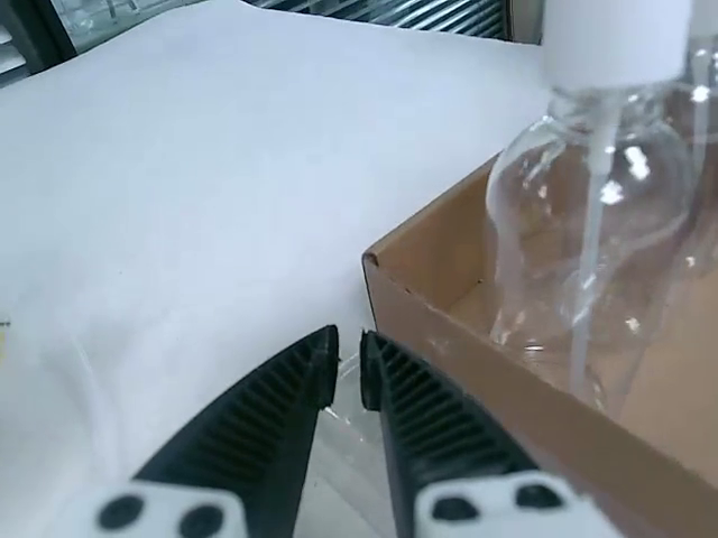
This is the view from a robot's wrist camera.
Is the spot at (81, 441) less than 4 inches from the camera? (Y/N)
N
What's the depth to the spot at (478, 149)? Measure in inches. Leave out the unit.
11.3
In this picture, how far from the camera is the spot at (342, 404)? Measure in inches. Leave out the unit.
7.1
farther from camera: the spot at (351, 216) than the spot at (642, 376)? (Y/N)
Y
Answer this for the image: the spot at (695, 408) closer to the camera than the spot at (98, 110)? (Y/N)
Y
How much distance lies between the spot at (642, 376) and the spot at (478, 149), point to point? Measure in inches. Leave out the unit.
6.3
